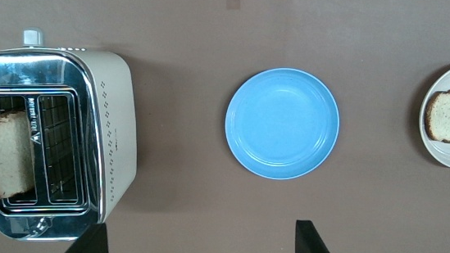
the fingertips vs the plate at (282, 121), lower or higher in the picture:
lower
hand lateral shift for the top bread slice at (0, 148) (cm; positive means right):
-24.9
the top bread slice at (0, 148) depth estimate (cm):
36.5
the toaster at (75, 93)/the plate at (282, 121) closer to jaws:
toaster
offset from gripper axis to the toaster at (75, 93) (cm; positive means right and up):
(-16.7, 6.2)
